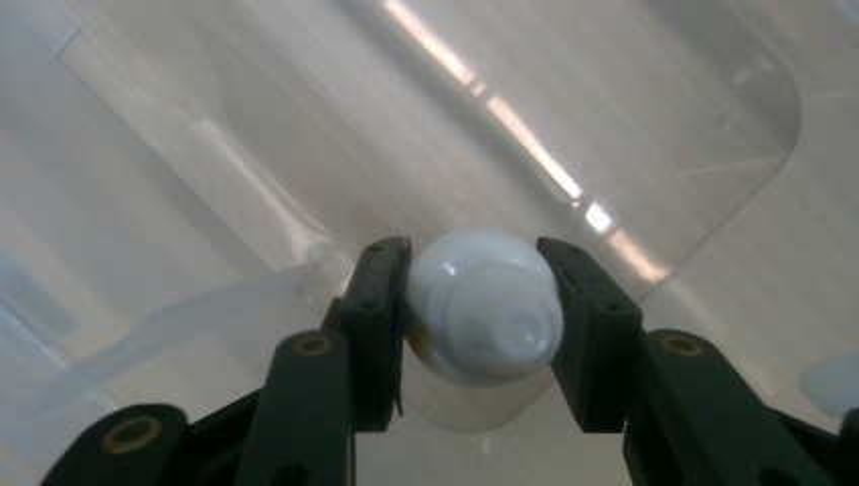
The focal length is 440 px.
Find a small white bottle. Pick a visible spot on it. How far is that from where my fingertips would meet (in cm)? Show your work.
Where the fingertips would meet: pixel (463, 268), depth ≈ 11.2 cm
Small white bottle: pixel (483, 314), depth ≈ 7.1 cm
Forward = object depth − fingertip depth = 7.1 − 11.2 = -4.1 cm
Right of the fingertips ≈ 0.0 cm
Down from the fingertips ≈ 0.5 cm
Total distance = √(forward² + right² + down²) = √((-4.1)² + 0.0² + 0.5²) = 4.1 cm
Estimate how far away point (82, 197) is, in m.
0.165
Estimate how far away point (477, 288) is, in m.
0.074
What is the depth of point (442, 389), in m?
0.164
